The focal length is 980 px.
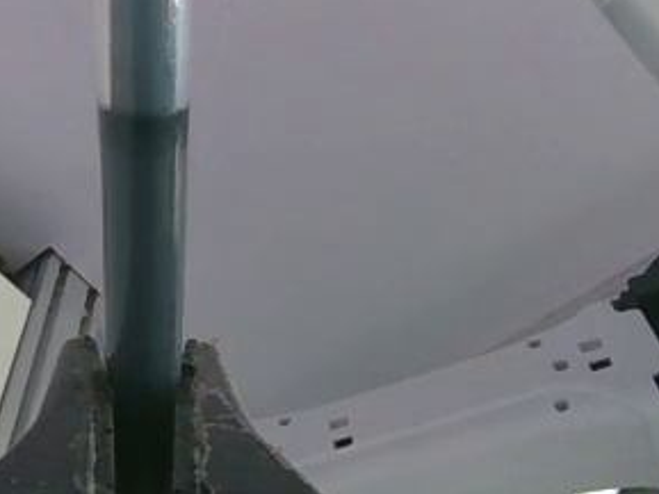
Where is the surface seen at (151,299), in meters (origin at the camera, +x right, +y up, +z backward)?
(-0.019, -0.006, -0.102)

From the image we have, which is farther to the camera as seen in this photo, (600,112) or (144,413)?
(600,112)

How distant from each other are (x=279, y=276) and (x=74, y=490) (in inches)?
26.09

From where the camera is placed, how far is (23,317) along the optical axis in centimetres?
64.6

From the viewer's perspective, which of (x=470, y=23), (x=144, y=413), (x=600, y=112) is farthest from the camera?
(x=600, y=112)

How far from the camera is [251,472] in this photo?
94 millimetres

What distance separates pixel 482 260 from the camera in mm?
761

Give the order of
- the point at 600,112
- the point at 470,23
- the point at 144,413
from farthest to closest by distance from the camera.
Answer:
the point at 600,112 > the point at 470,23 > the point at 144,413

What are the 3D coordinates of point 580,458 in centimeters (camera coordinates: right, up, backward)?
(9.1, -7.9, -38.5)

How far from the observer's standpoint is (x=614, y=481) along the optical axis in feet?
1.275

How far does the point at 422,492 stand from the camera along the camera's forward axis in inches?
15.48

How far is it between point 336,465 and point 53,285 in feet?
1.195

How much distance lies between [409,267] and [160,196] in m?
0.667

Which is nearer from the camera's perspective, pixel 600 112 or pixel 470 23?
pixel 470 23

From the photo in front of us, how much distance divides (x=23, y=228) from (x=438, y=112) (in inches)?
12.15

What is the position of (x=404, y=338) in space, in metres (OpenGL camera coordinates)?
(0.055, -0.072, -0.794)

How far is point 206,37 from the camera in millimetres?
641

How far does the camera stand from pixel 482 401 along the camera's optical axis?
39.8cm

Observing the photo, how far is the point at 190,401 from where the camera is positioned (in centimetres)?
11.4

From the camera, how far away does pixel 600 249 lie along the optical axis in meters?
0.769

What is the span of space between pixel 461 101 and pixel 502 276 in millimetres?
153

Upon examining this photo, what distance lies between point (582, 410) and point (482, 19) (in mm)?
345
